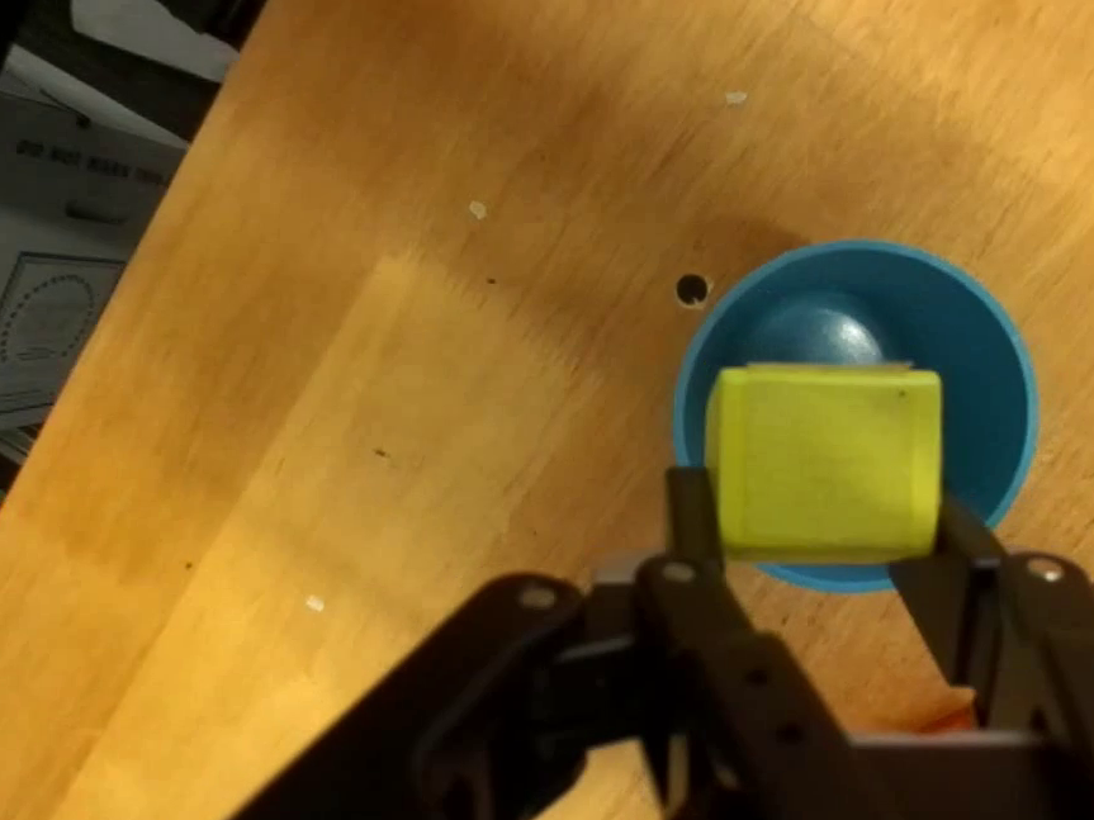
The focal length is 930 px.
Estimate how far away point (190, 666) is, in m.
0.323
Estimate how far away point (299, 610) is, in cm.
31.5
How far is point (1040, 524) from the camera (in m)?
0.287
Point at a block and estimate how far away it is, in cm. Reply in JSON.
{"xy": [828, 461], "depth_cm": 15.1}
